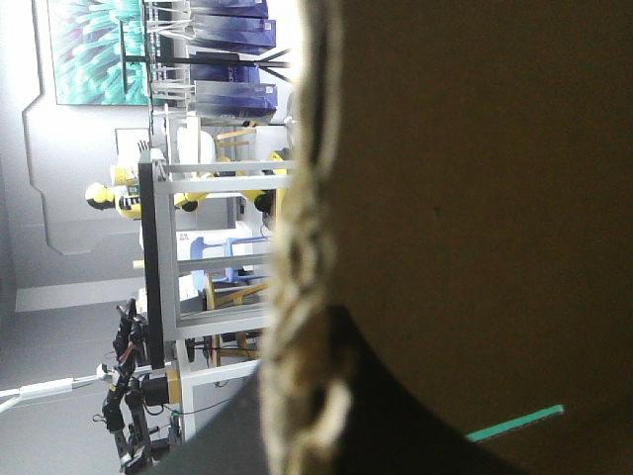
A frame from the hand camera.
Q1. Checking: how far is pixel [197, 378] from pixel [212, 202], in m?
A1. roughly 3.97 metres

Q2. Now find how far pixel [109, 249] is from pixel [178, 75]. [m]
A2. Straight line: 3.41 metres.

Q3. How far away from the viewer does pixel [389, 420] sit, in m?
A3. Pixel [389, 420] sits about 0.07 metres away.

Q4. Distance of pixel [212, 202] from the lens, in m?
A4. The camera is 5.79 metres from pixel [212, 202].

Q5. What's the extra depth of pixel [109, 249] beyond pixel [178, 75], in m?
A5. Something like 2.82 metres.

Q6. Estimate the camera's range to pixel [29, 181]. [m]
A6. About 5.03 metres.

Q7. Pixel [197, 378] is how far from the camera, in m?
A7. Maybe 1.96 metres.

